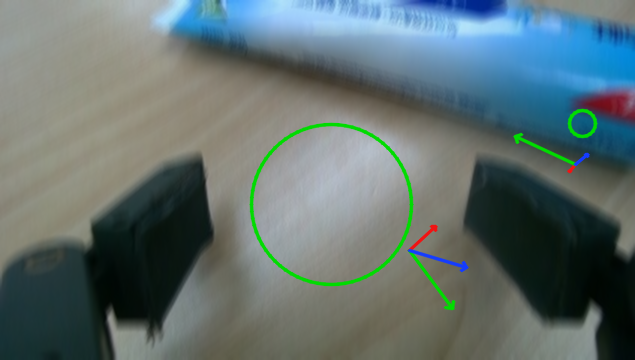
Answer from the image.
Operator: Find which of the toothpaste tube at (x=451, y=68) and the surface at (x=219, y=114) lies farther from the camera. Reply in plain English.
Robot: the surface at (x=219, y=114)
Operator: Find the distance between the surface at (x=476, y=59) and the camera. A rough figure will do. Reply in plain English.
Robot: Estimated at 0.10 m.
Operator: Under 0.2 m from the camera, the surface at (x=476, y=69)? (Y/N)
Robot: Y.
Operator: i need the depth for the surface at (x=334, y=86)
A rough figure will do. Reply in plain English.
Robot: It's roughly 0.13 m from the lens.
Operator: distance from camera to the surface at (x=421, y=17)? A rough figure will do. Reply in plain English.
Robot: Somewhere near 0.10 m.
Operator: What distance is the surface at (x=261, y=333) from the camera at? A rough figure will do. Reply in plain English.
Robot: Somewhere near 0.10 m.
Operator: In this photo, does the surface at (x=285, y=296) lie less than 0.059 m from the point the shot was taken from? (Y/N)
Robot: N.
